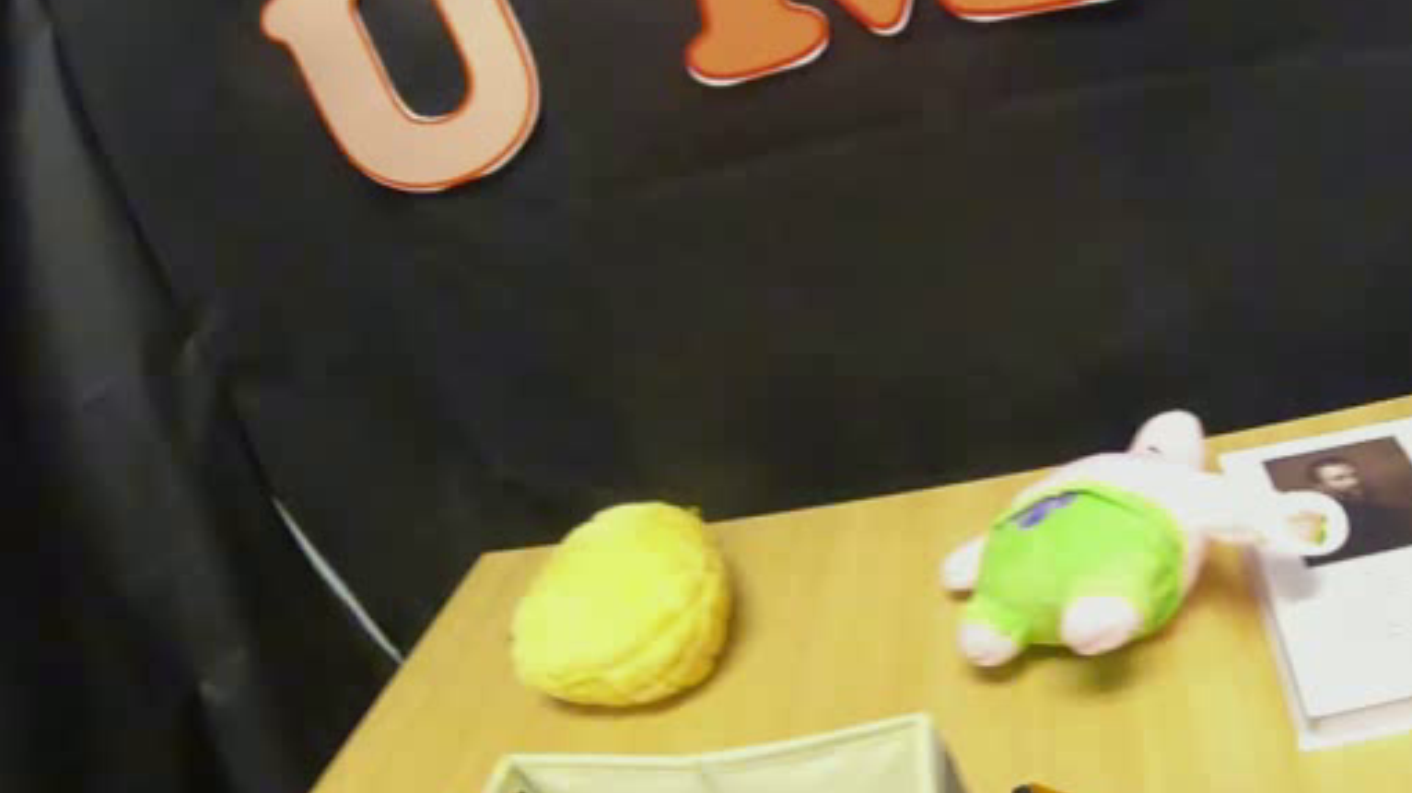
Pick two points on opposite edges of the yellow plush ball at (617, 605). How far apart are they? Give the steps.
Real size ≈ 15.1 cm
Edges: (518, 605), (733, 605)
Size in the image = 733 − 518 = 215 px
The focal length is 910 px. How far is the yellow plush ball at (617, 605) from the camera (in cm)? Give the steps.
Depth = focal length × real size ÷ size in the image = 910 × 15.1 ÷ 215 = 63.9 cm
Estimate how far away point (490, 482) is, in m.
1.015
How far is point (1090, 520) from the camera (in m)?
0.463
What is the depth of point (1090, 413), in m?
0.782
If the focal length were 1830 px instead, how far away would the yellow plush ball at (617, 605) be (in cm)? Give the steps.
Depth = focal length × real size ÷ size in the image = 1830 × 15.1 ÷ 215 = 128.5 cm
